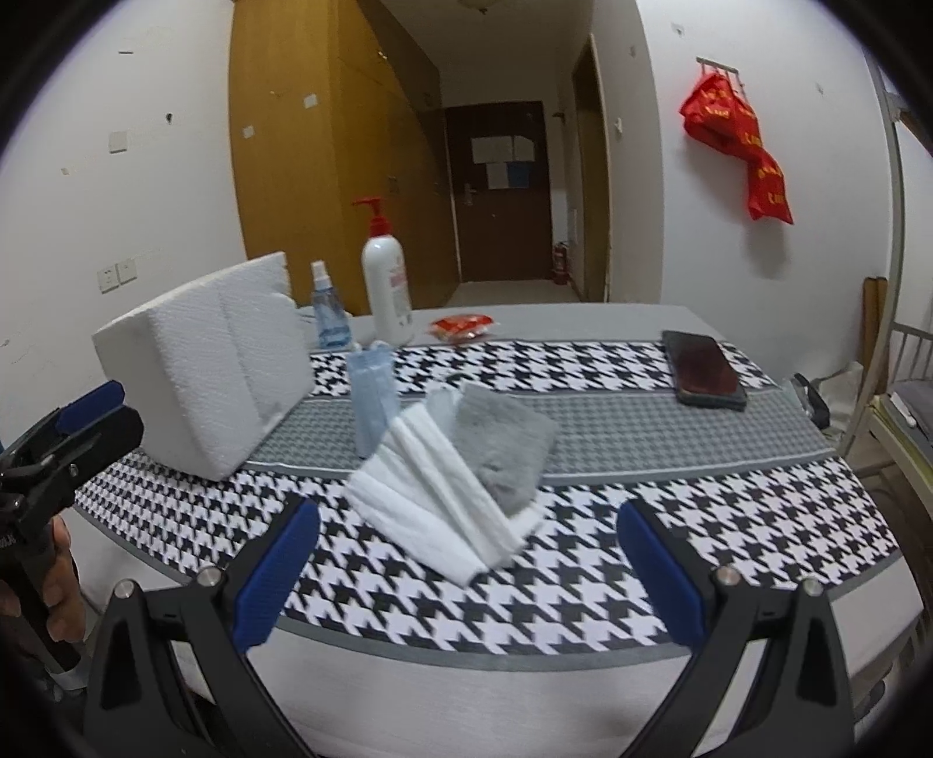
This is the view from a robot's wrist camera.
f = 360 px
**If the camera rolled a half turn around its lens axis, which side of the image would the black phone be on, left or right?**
left

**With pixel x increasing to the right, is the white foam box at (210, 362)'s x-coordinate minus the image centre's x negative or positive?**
negative

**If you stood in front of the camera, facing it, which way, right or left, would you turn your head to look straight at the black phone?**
left

